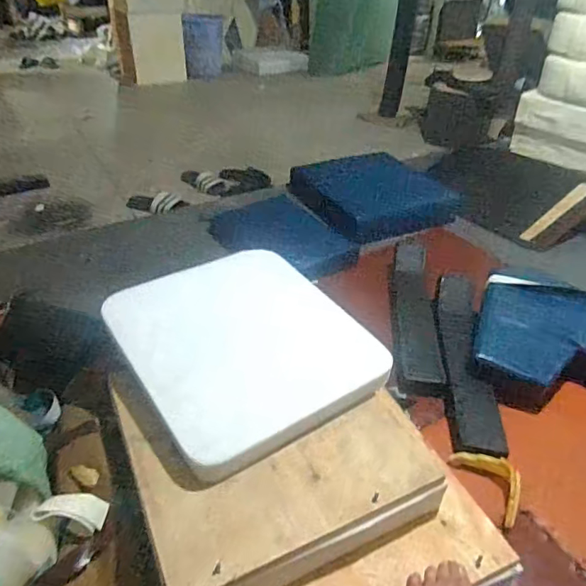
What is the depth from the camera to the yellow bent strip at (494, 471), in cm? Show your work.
Opposite edges: (451, 454), (513, 526)
Actual size across the view ≈ 19.3 cm
Size in pixels = √((513 - 451)² + (526 - 454)²) = 95 px
Focal length ≈ 490 px
Depth = focal length × actual size / size in pixels = 490 × 19.3 / 95 = 99.5 cm
